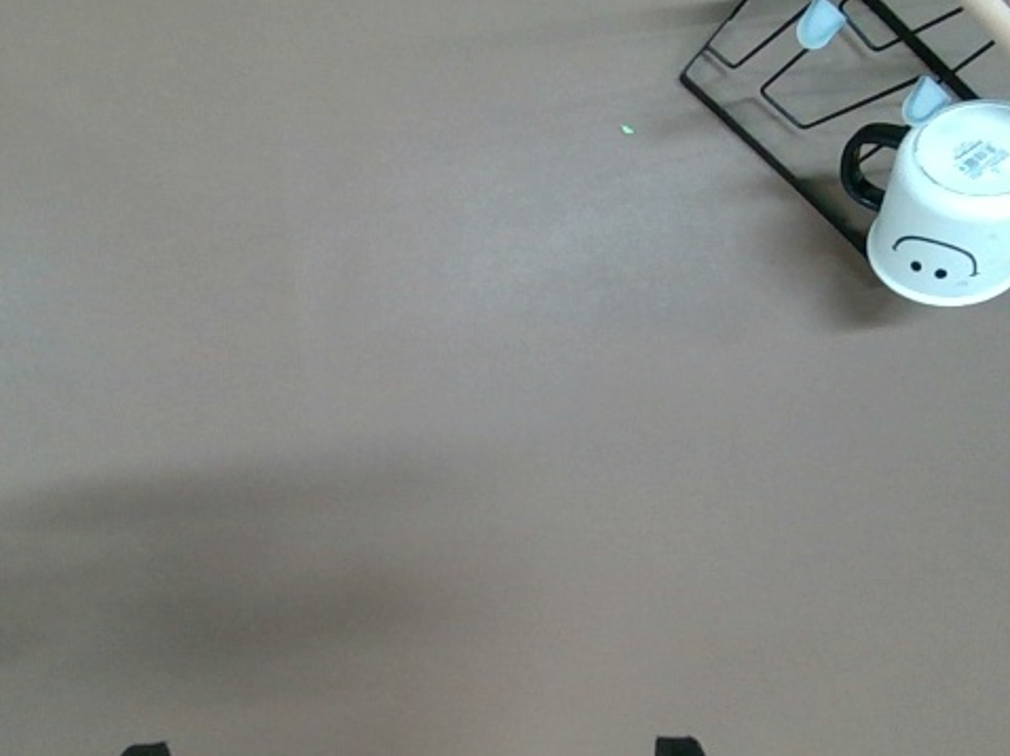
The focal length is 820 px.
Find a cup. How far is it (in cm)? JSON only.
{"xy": [979, 174], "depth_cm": 45.1}
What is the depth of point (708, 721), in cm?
66.3
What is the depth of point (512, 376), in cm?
61.9
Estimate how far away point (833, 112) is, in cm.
58.6
